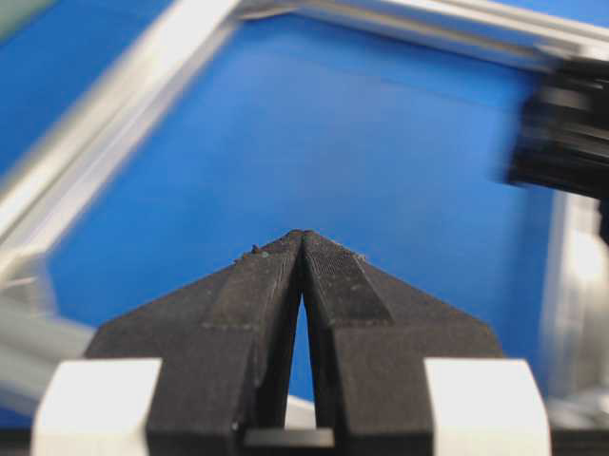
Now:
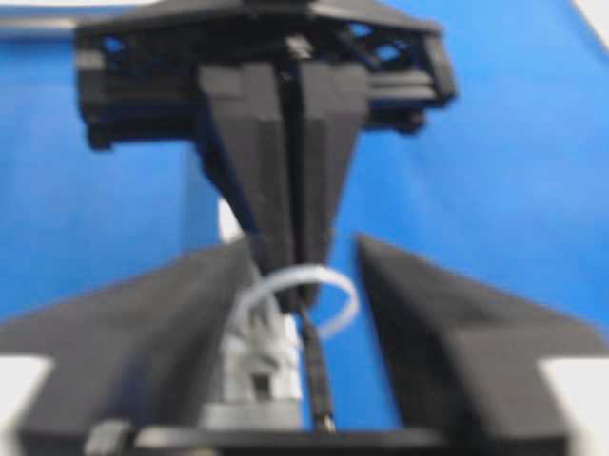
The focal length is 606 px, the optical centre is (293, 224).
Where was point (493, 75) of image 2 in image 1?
out of view
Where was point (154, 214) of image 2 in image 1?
[484, 245]
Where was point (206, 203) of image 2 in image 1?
[538, 250]
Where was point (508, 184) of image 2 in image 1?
out of view
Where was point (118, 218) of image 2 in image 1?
[448, 238]
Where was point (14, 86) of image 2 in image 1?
[361, 80]
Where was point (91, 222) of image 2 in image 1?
[422, 235]
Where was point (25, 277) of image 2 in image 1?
hidden
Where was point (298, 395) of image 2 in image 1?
out of view
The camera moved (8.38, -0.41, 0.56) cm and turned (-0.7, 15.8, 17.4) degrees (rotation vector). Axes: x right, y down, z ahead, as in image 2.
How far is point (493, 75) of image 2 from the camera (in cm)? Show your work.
Match in image 1: out of view, so can't triangulate
Depth ~ 43.1 cm
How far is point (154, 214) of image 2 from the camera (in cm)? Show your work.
Match in image 1: (484, 245)
Lens distortion: small
With the camera's turn undone = (484, 245) rotated by (0.7, -15.8, -17.4) degrees = (310, 206)
Parallax in x = 310 - 154 = 156 px
Pixels from centre = 310 - 293 = 17 px
Depth = (focal length * move right - pixels from centre * move ahead) / parallax = (606 * 8.38 - 17 * 0.56) / 156 = (5078.28 - 9.52) / 156 = 5068.76 / 156 = 32.5 cm
